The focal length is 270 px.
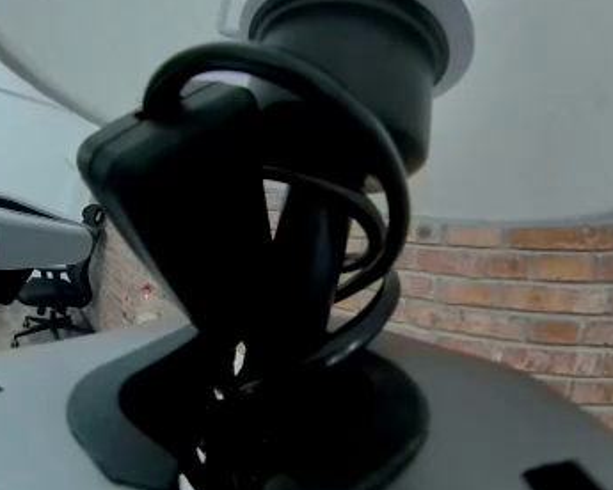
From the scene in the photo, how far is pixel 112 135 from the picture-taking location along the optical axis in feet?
0.141

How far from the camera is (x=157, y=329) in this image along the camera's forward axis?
3.21 inches

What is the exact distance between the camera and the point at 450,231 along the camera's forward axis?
56.1cm

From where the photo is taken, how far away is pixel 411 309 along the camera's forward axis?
60.7 centimetres

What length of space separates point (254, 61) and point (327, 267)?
6.0 centimetres

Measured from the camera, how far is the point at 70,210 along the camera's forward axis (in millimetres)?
2197

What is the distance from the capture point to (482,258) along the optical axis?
0.526 m

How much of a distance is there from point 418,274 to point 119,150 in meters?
0.632

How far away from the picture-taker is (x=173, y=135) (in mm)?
46

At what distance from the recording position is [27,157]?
1731 millimetres

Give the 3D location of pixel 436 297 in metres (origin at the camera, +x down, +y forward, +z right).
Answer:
(0.119, 0.578, 0.279)

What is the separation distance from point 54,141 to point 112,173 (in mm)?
3337

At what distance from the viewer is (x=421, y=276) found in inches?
23.45

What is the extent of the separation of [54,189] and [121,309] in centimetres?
181.0

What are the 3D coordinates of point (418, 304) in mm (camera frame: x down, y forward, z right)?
(136, 598, 247)

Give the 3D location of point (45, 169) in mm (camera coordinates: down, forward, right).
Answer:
(-642, 1909, -2680)

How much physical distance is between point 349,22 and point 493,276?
0.592 meters
